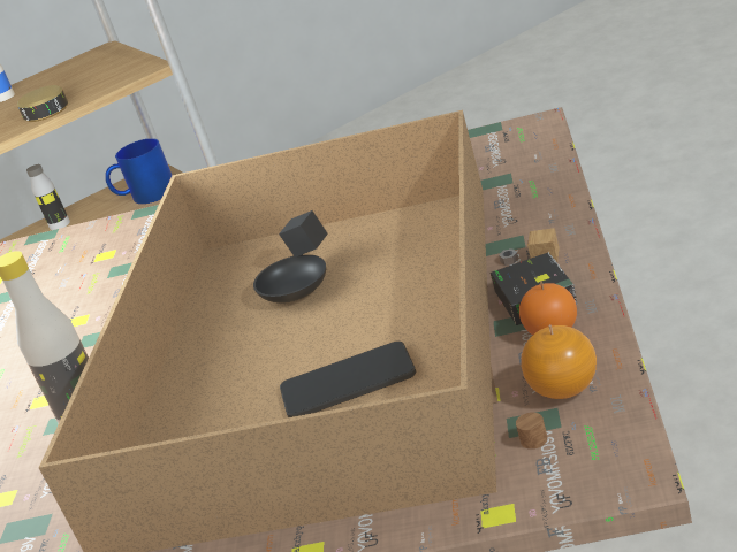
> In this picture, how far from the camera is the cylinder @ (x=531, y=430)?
approximately 1.10m
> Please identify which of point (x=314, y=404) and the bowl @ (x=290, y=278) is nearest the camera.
point (x=314, y=404)
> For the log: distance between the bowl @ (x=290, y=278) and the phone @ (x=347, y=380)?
approximately 0.27m
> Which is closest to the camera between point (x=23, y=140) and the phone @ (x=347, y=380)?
the phone @ (x=347, y=380)
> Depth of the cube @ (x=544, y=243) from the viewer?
approximately 1.37m
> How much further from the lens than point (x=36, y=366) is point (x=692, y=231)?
approximately 1.60m
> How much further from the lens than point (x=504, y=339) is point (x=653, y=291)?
approximately 1.42m
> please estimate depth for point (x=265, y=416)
approximately 1.27m
